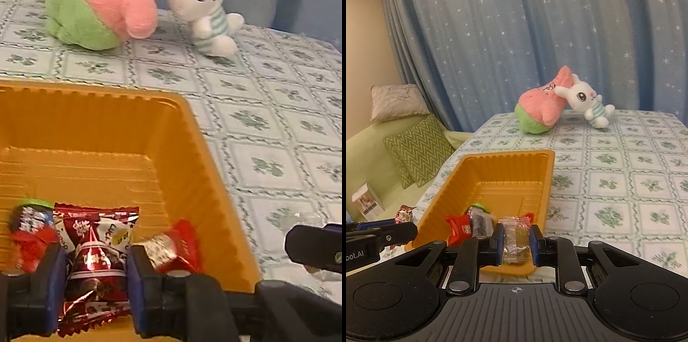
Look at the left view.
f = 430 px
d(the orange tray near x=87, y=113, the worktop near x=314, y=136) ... 32.0 centimeters
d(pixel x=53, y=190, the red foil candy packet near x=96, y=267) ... 26.2 centimeters
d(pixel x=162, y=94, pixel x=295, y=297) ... 36.7 centimeters
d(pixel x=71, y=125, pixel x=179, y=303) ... 34.6 centimeters
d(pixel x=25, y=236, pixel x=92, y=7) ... 37.8 centimeters
